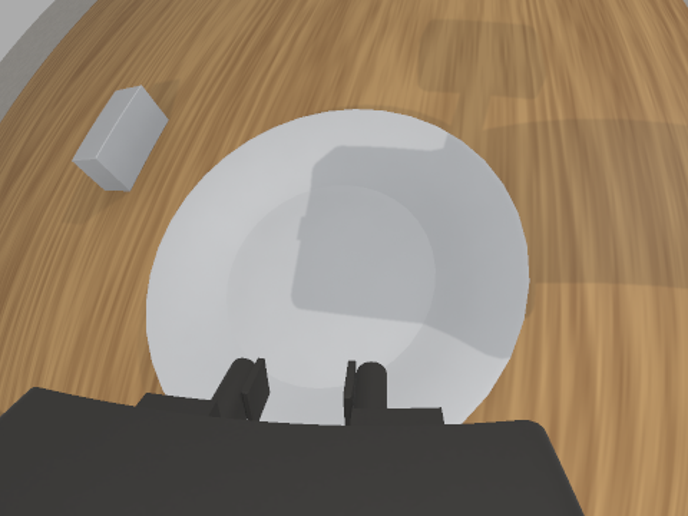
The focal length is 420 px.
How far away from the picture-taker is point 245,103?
303 millimetres

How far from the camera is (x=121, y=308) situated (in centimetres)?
24.9

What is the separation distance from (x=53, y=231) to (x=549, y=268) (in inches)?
15.02

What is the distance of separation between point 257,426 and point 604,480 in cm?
16.9

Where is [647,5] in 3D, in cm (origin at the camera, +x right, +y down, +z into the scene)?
(27.1, -23.4, 25.7)

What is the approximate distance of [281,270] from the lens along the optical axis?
0.733ft

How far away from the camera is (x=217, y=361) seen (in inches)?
8.02

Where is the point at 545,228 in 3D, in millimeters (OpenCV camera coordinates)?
(104, -15, 198)

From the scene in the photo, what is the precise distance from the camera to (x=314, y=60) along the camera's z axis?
306mm

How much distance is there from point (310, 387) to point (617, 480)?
0.151 metres

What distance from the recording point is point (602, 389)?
15.7 cm

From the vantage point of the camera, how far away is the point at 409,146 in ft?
0.730

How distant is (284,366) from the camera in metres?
0.199

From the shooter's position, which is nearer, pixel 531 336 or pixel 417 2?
pixel 531 336

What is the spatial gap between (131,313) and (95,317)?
36 mm
